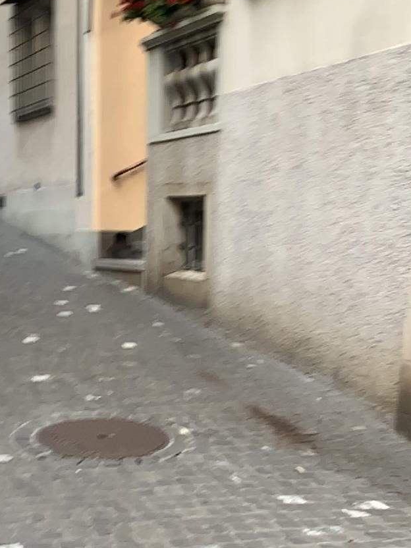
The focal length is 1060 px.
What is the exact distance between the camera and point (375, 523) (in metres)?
4.48

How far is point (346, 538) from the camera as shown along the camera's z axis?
4.24 m

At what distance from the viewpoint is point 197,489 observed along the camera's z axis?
478 centimetres

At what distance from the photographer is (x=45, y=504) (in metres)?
4.46
